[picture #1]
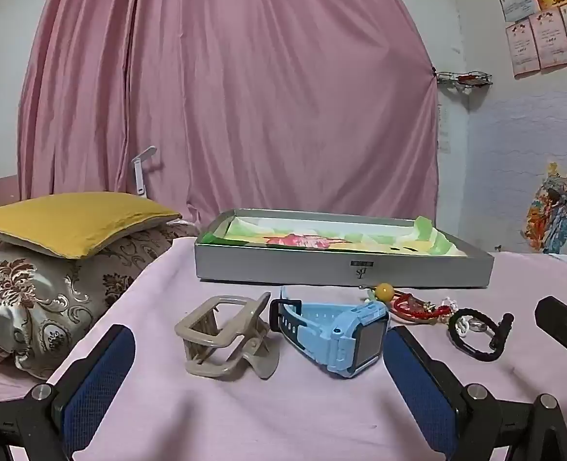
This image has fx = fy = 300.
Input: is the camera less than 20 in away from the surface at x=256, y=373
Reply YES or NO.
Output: YES
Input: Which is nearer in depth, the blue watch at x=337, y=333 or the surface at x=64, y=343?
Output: the blue watch at x=337, y=333
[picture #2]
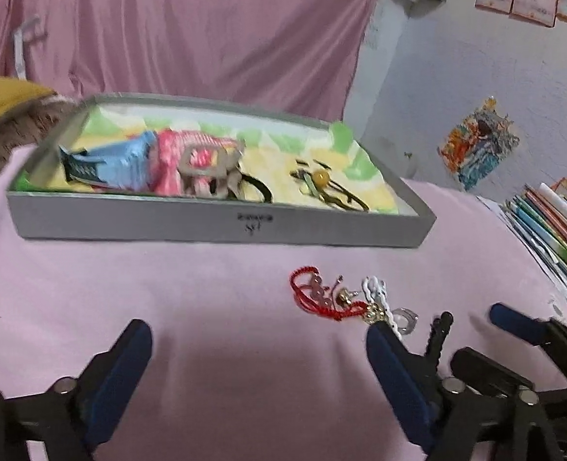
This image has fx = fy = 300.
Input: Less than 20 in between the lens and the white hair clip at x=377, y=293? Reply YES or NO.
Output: YES
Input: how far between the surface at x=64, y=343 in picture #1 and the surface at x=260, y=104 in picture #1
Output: 52.5 in
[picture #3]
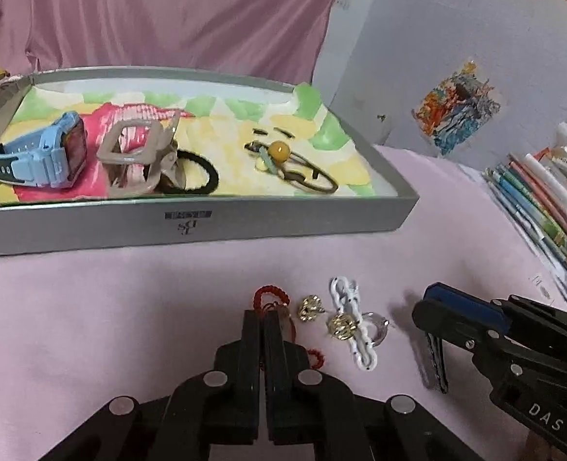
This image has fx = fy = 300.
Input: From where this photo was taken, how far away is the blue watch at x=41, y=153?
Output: 4.8 in
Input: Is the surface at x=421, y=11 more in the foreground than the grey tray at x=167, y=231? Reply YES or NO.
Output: NO
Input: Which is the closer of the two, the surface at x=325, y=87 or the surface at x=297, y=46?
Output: the surface at x=297, y=46
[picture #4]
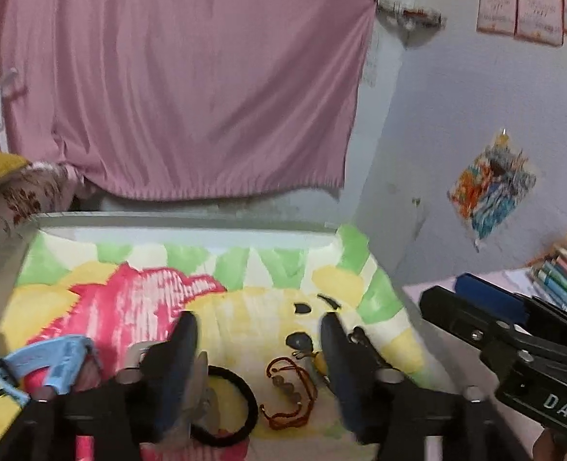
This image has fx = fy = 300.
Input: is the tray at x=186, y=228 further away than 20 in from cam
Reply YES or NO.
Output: NO
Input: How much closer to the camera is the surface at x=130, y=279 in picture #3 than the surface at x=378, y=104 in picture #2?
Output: 53.0 in
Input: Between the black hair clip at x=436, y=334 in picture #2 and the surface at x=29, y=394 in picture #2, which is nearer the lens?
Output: the surface at x=29, y=394 in picture #2
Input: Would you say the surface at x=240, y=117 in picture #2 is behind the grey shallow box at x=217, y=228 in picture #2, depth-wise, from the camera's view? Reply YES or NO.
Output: YES
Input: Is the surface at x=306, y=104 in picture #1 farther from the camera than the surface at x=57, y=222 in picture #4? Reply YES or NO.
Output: YES
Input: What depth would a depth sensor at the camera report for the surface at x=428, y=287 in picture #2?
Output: 9.3 in
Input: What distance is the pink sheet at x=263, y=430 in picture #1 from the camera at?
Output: 4.8 in
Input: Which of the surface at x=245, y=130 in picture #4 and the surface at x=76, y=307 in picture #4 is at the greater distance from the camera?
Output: the surface at x=245, y=130 in picture #4
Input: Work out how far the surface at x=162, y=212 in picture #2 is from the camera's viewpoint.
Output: 6.6 in
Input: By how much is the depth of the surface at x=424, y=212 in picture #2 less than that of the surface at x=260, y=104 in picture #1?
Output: 44.3 in
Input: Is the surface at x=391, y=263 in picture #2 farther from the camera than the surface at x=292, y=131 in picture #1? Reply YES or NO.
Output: NO
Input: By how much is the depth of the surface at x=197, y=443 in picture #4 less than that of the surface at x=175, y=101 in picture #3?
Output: 6.6 in
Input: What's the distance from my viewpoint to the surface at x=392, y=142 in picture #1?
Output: 55.6 in
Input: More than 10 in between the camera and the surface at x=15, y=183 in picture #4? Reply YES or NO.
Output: YES
